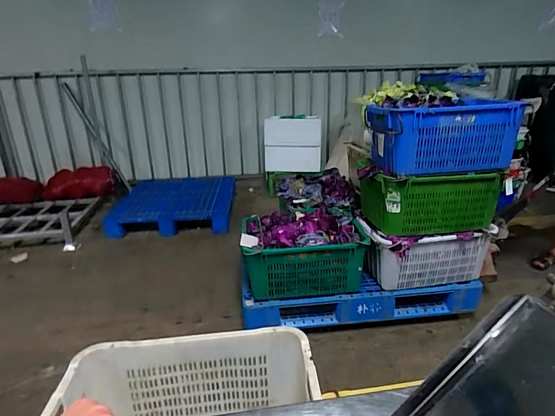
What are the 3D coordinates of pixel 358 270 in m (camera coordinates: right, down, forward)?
(0.374, 0.289, 1.657)

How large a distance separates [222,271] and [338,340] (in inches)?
35.48

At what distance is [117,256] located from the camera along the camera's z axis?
8.033ft

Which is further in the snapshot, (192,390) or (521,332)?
(192,390)

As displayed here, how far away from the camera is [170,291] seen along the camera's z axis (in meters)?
2.191

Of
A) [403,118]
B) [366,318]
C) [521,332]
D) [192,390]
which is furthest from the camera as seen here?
[366,318]

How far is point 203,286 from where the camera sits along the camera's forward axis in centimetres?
221.0

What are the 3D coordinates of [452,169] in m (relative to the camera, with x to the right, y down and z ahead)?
(0.769, -0.171, 1.569)

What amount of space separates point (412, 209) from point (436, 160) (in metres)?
0.232

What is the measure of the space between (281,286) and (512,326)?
4.739 ft

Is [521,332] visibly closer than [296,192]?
Yes

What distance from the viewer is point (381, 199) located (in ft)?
5.255

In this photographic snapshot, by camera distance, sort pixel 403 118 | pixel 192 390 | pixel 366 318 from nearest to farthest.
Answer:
pixel 192 390 → pixel 403 118 → pixel 366 318

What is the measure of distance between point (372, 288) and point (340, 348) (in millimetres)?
322

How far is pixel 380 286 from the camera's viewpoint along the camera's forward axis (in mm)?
1736

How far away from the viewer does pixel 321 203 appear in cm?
207.9

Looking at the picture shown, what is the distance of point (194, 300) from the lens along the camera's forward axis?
6.913ft

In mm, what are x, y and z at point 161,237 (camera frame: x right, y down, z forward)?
(-874, 220, 2688)

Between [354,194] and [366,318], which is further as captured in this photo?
[354,194]

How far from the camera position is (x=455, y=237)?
1650 millimetres

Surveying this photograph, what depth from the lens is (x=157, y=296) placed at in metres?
2.152

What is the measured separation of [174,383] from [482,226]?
1469mm

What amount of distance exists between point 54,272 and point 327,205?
1.752m
